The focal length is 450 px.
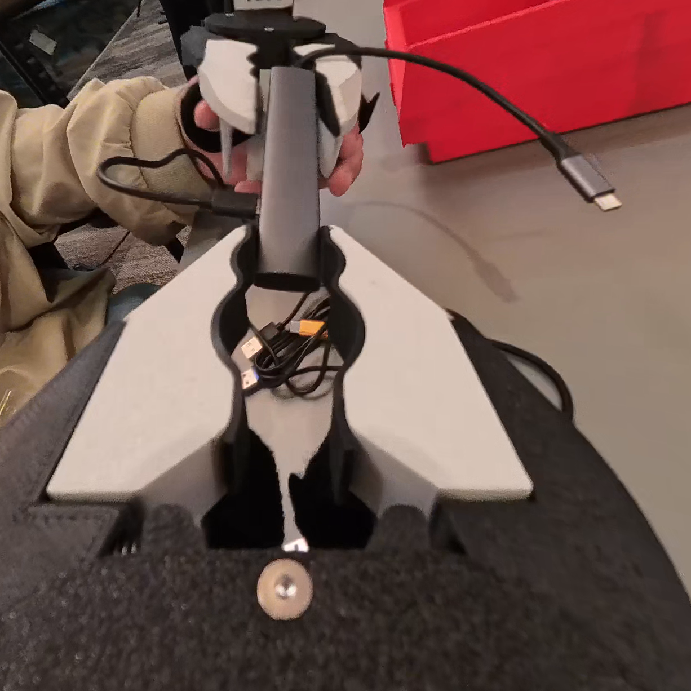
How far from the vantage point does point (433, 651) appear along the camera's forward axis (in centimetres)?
5.2

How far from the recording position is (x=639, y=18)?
25.8 centimetres

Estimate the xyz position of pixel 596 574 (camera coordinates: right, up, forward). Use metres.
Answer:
(0.029, -0.026, 0.063)

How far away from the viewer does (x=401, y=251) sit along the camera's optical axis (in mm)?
316

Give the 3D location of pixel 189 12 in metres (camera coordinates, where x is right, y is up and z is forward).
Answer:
(-0.399, 0.854, 0.999)

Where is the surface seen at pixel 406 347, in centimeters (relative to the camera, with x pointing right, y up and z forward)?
(1.1, 0.1, 9.1)

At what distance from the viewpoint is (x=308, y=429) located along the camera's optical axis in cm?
26.7

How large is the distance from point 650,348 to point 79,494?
10.25 inches

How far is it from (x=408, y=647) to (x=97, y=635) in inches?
1.23

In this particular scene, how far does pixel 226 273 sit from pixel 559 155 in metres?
0.143

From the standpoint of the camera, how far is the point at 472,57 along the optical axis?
0.270 metres

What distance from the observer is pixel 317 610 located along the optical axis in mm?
53

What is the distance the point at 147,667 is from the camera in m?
0.047

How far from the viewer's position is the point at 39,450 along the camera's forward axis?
67 millimetres

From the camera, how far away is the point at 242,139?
0.221 m

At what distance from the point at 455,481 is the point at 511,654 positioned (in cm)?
2.1
